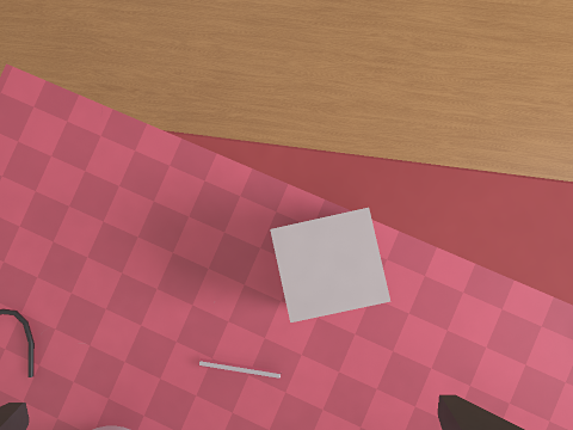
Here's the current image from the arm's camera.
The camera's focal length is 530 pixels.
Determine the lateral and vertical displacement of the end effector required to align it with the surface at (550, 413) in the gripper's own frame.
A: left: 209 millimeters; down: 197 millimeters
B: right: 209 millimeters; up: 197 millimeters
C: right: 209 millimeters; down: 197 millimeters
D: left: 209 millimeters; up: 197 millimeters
C
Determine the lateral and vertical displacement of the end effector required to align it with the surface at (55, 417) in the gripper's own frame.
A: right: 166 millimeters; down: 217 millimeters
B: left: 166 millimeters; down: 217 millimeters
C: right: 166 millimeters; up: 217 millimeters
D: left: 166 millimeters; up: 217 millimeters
B
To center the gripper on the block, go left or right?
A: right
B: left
A
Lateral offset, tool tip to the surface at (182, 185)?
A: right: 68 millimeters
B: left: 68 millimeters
B
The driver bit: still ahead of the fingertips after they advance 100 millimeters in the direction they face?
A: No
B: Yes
B
